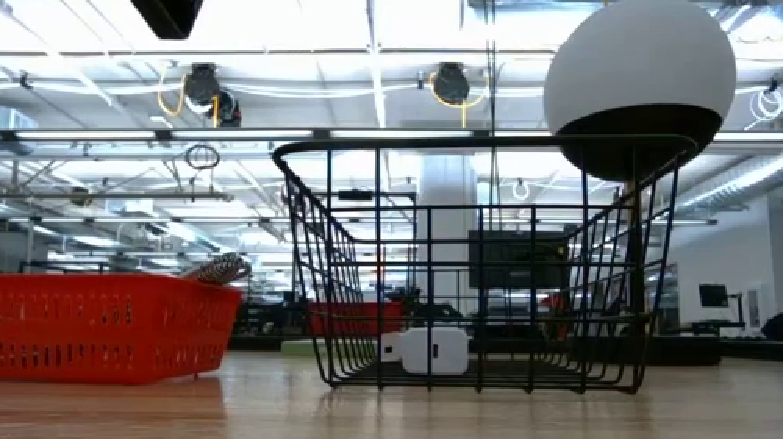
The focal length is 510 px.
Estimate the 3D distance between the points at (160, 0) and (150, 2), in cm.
0.6
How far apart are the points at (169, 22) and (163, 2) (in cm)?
1.3
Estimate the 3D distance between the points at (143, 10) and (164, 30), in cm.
1.3
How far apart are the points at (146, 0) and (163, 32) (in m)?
0.019
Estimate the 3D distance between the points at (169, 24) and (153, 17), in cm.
0.7
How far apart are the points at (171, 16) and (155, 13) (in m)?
0.008
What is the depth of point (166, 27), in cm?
25.5
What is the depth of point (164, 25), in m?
0.254
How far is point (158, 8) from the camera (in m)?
0.243
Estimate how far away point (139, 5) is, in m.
0.243
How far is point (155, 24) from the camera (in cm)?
25.4
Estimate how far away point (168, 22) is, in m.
0.251
